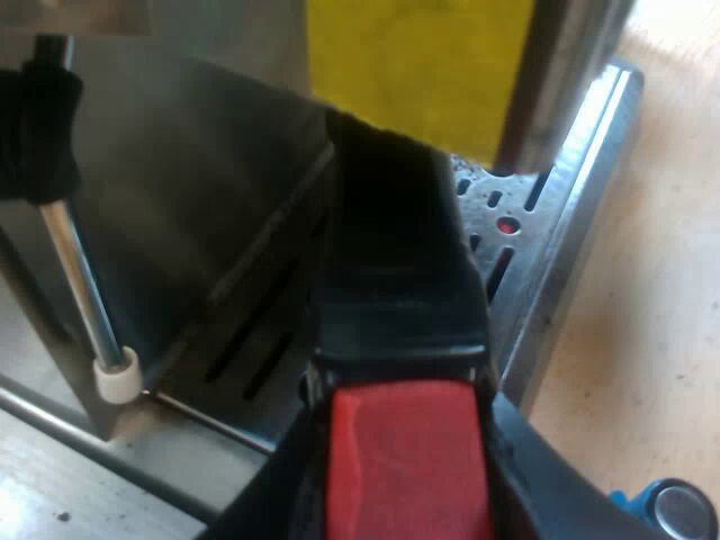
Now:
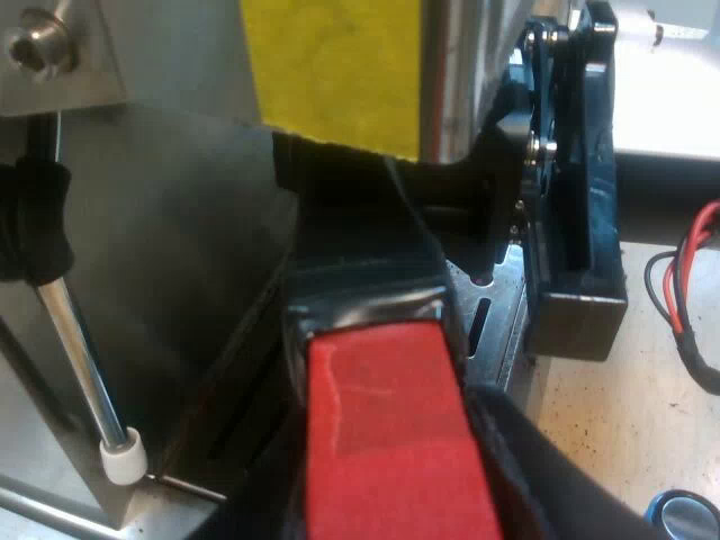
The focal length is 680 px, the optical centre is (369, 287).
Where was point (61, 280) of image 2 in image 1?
[64, 200]
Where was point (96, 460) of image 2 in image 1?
[88, 373]
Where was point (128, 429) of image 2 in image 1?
[125, 348]
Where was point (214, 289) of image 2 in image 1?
[227, 206]
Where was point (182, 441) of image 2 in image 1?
[180, 359]
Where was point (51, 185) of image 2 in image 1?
[59, 97]
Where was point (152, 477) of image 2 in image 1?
[146, 392]
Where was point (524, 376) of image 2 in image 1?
[538, 335]
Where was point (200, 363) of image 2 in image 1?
[206, 281]
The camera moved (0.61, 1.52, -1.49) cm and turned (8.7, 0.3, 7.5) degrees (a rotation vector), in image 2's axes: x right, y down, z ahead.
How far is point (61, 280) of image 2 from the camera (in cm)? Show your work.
In image 1: (64, 200)
Lens distortion: small
With the camera's turn undone = (64, 200) rotated by (-8.7, -0.3, -7.5) degrees = (59, 344)
Shift in y = 344 - 280 = 64 px
Pixels from centre = 344 - 287 = 57 px
Depth = (focal length * move down - pixels from centre * move ahead) / shift = (680 * 1.52 - 57 * (-1.49)) / 64 = (1033.6 - (-84.93)) / 64 = 1118.53 / 64 = 17.5 cm
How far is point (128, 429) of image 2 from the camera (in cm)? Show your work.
In image 1: (125, 348)
Lens distortion: small
With the camera's turn undone = (125, 348) rotated by (-8.7, -0.3, -7.5) degrees = (131, 487)
Shift in y = 487 - 429 = 58 px
Pixels from centre = 487 - 287 = 200 px
Depth = (focal length * move down - pixels from centre * move ahead) / shift = (680 * 1.52 - 200 * (-1.49)) / 58 = (1033.6 - (-298)) / 58 = 1331.6 / 58 = 23.0 cm
